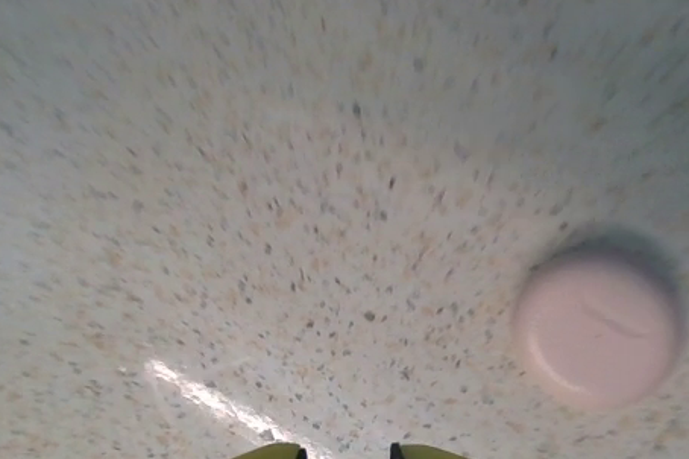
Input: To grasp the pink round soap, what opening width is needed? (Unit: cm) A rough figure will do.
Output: 5 cm
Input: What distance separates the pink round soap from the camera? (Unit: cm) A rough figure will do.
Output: 18 cm
